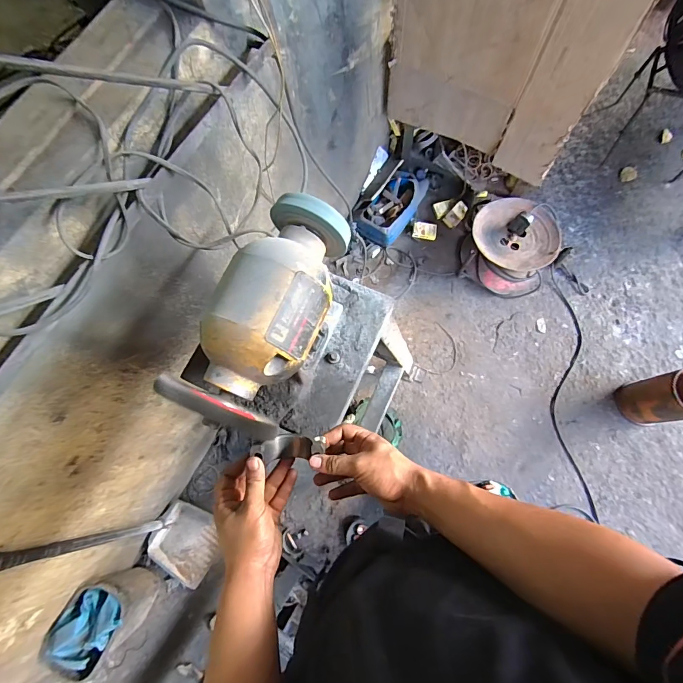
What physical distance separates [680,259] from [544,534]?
155.5cm

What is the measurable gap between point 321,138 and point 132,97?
22.93 inches

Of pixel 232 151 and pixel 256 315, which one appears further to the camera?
pixel 232 151

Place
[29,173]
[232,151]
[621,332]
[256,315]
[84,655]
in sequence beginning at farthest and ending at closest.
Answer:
[621,332]
[84,655]
[232,151]
[29,173]
[256,315]

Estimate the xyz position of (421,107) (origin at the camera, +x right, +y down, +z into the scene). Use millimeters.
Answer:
(248, -730, 1192)

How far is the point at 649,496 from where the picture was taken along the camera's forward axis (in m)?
1.221

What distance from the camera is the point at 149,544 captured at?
1229mm

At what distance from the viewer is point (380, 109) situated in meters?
1.288

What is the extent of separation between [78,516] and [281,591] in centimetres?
55.8

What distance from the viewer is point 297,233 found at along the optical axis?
48.1 cm

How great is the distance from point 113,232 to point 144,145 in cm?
16.1

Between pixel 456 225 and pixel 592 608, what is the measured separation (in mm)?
1402

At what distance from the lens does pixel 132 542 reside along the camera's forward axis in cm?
118.5

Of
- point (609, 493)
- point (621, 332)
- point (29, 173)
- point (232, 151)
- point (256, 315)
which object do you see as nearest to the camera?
point (256, 315)

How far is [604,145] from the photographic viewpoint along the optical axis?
1.512 meters

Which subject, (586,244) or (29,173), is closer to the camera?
(29,173)

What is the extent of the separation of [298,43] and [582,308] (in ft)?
4.027

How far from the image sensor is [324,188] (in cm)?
117.5

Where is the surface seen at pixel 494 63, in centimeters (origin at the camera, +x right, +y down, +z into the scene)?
(39.2, -71.0, 97.7)

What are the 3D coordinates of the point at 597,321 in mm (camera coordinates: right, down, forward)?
(910, -70, 1357)

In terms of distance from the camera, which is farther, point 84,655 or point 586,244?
point 586,244

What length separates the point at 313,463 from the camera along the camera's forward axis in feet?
1.474

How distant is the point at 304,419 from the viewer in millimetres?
563
